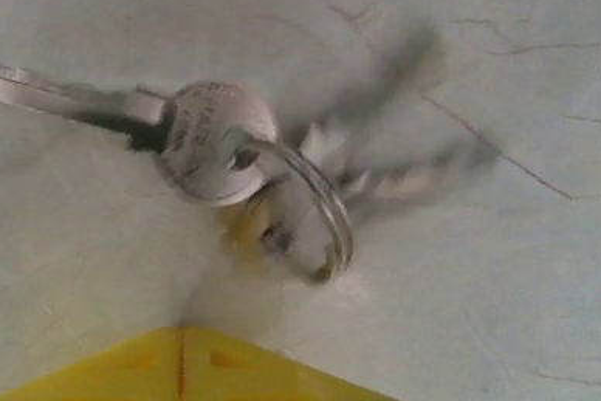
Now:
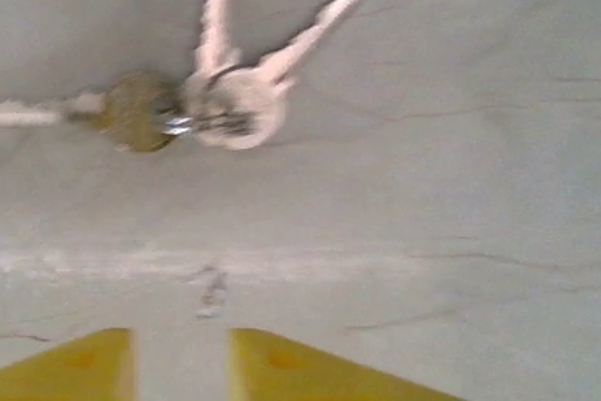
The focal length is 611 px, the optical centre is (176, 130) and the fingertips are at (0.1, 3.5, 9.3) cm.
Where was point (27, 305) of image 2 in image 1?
[15, 369]
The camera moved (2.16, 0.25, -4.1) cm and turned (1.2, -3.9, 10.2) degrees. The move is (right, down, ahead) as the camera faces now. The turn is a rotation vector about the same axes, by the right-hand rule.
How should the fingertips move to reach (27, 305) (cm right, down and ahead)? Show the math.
In image 1: (15, 369)
Lens distortion: small
Corrected for the turn = (15, 369) rotated by (-1.2, 3.9, -10.2) degrees = (103, 402)
Parallax in y = 402 − 305 = 97 px
Pixels from centre = 402 − 130 = 272 px
Depth = (focal length × move down − pixels from centre × move ahead) ÷ parallax = (611 × 0.25 − 272 × (-4.1)) ÷ 97 = (152.75 − (-1115.2)) ÷ 97 = 1267.95 ÷ 97 = 13.1 cm
Right of the camera = (x − centre x) × depth ÷ focal length = (27 − 176) × 13.1 ÷ 611 = -3.2 cm
Down from the camera = (y − centre y) × depth ÷ focal length = (305 − 130) × 13.1 ÷ 611 = 3.8 cm
From the fingertips = (right, down, depth) − fingertips = (-3.2, 3.8, 13.1) − (0.1, 3.5, 9.3) = (-3.3, 0.3, 3.8) cm
Between the fingers? no
